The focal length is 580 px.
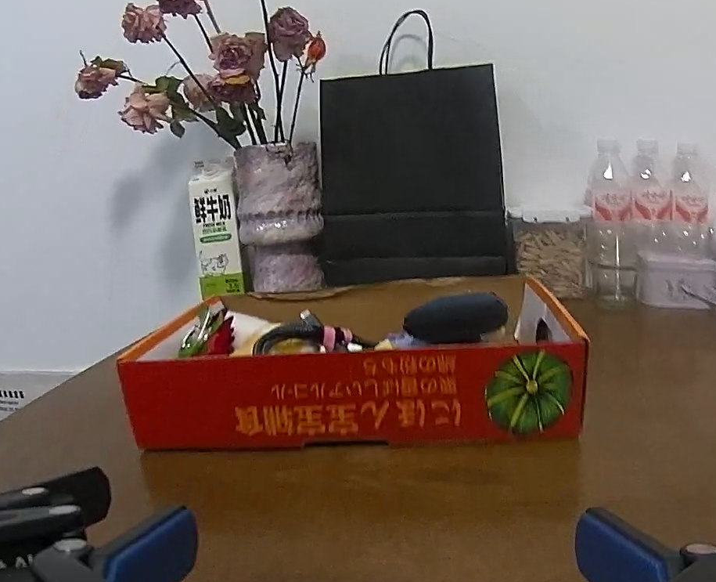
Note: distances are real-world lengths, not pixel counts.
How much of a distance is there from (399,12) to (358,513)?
2.579ft

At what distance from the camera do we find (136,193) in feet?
3.438

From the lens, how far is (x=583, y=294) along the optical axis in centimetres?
76.7

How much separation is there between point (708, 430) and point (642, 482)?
0.099m

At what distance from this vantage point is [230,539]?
11.68 inches

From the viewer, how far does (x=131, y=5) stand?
0.746 metres

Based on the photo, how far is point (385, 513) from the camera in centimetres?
31.1

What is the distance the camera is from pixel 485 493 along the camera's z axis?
0.320 metres

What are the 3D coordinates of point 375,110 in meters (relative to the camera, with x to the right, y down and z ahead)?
(0.023, -0.255, 0.795)

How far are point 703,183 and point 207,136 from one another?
81.1 centimetres

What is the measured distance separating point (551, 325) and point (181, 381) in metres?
0.288

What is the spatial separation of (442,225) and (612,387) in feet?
1.278

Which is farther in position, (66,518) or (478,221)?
(478,221)

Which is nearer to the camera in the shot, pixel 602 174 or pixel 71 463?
pixel 71 463

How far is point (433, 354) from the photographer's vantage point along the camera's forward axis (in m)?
0.367

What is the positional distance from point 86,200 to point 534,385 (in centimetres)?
101.0

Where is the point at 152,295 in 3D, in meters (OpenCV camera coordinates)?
(-0.397, 0.001, 1.083)

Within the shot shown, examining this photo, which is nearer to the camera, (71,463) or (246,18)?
(71,463)

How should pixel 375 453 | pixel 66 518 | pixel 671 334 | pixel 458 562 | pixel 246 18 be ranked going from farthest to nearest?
pixel 246 18, pixel 671 334, pixel 375 453, pixel 458 562, pixel 66 518

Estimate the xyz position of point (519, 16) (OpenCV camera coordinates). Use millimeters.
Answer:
(238, -431, 804)

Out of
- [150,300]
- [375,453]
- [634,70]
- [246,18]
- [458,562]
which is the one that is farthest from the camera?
[150,300]

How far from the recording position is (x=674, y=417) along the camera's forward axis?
38.6cm

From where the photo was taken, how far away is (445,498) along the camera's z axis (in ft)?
1.048
